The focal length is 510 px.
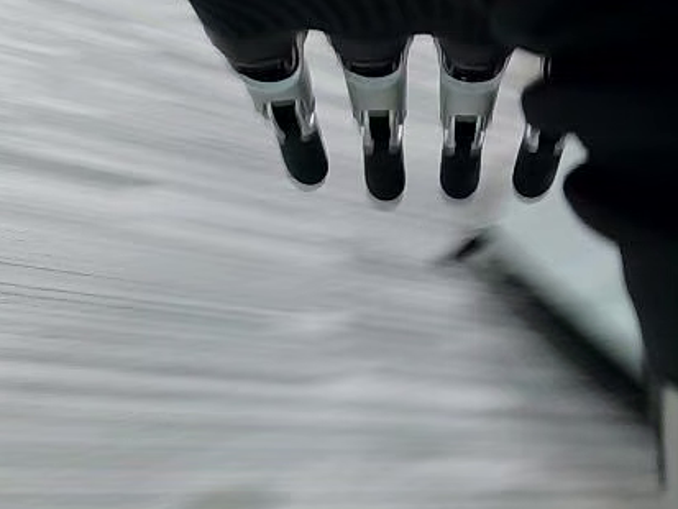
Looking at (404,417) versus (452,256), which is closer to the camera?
(404,417)

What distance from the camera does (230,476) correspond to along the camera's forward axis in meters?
0.521

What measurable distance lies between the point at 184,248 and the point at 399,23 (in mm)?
649

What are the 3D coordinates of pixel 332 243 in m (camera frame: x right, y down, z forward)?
(-0.008, -0.014, 0.784)

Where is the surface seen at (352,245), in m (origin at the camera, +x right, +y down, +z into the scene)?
(0.021, -0.012, 0.793)

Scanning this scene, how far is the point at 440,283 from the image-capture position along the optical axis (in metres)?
0.792

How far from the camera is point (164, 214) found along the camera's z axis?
2.402 feet

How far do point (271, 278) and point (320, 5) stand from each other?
63.1cm

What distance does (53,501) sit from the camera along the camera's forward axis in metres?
0.473

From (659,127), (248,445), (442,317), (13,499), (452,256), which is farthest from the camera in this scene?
(452,256)

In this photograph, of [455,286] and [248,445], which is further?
[455,286]

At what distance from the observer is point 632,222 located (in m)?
0.061

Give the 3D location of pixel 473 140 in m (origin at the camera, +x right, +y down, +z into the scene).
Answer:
(0.045, -0.038, 0.173)

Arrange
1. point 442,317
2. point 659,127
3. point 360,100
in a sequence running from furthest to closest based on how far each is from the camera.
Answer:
point 442,317, point 360,100, point 659,127

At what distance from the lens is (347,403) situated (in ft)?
2.000

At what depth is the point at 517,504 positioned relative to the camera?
574 millimetres

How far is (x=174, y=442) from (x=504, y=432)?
1.314 ft

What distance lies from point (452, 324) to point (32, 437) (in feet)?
1.689

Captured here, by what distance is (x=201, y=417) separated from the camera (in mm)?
555

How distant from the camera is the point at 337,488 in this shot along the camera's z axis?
1.766 ft

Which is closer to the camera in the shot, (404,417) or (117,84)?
(404,417)

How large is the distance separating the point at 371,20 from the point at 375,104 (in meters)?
0.074

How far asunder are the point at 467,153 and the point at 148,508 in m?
0.468
